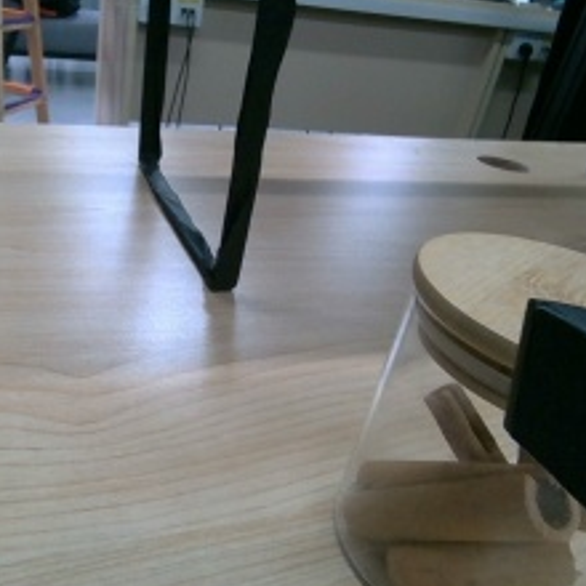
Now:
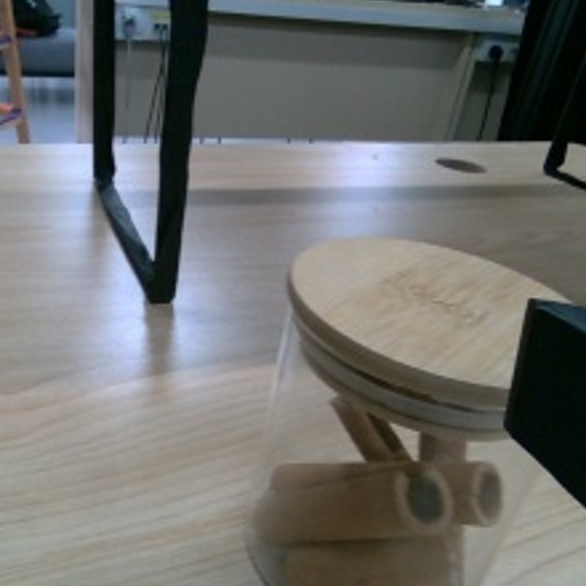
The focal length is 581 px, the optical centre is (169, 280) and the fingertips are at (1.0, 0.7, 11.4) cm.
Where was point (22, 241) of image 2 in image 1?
[75, 222]
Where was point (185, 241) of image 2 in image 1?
[251, 229]
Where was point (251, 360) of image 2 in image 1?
[320, 353]
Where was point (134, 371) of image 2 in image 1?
[202, 359]
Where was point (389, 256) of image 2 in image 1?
[511, 254]
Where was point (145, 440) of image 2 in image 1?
[222, 430]
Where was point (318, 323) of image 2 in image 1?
[464, 321]
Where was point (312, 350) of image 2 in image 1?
[450, 348]
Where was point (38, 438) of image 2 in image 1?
[115, 423]
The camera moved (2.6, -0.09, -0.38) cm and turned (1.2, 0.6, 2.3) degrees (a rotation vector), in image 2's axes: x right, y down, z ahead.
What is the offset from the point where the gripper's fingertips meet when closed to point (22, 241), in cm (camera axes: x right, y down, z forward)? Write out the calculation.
Match in image 1: (75, 222)
Lens distortion: small
Without the rotation = (75, 222) rotated by (-1.2, -0.6, -2.3) degrees = (67, 238)
Disparity in x = 67 − 22 = 45 px
Pixels from centre = 67 − 169 = -102 px
Depth = (focal length × move right − pixels from centre × move ahead) ÷ disparity = (581 × 2.6 − (-102) × (-0.38)) ÷ 45 = (1510.6 − 38.76) ÷ 45 = 1471.84 ÷ 45 = 32.7 cm
Right of the camera = (x − centre x) × depth ÷ focal length = (22 − 169) × 32.7 ÷ 581 = -8.3 cm
Down from the camera = (y − centre y) × depth ÷ focal length = (241 − 280) × 32.7 ÷ 581 = -2.2 cm
From the fingertips = (right, down, depth) − fingertips = (-8.3, -2.2, 32.7) − (1.0, 0.7, 11.4) = (-9.3, -2.9, 21.3) cm
Is that point where the fingertips would close? no
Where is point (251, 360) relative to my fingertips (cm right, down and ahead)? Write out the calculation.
Match in image 1: (320, 353)
Lens distortion: small
Without the rotation = (320, 353) rotated by (-1.2, -0.6, -2.3) degrees = (317, 359)
Disparity in x = 317 − 251 = 66 px
Pixels from centre = 317 − 169 = 148 px
Depth = (focal length × move right − pixels from centre × move ahead) ÷ disparity = (581 × 2.6 − 148 × (-0.38)) ÷ 66 = (1510.6 − (-56.24)) ÷ 66 = 1566.84 ÷ 66 = 23.7 cm
Right of the camera = (x − centre x) × depth ÷ focal length = (251 − 169) × 23.7 ÷ 581 = 3.3 cm
Down from the camera = (y − centre y) × depth ÷ focal length = (360 − 280) × 23.7 ÷ 581 = 3.3 cm
From the fingertips = (right, down, depth) − fingertips = (3.3, 3.3, 23.7) − (1.0, 0.7, 11.4) = (2.3, 2.6, 12.3) cm
Is that point where the fingertips would close? no
